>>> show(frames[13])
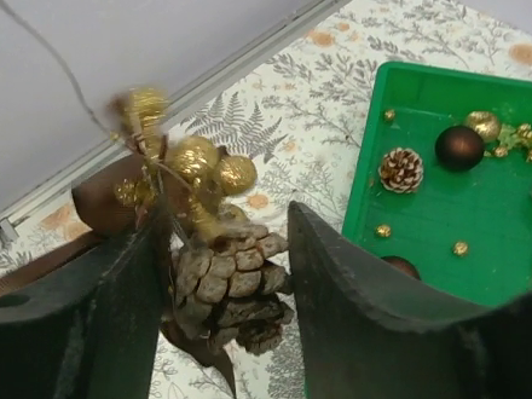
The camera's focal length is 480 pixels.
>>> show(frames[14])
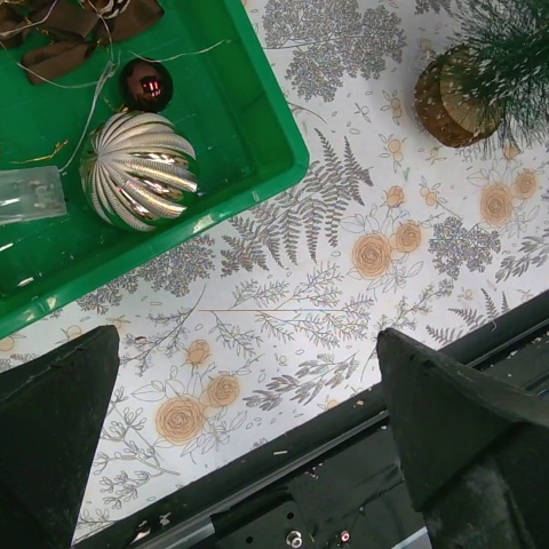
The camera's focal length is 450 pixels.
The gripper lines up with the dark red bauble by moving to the left.
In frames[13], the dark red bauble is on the right.
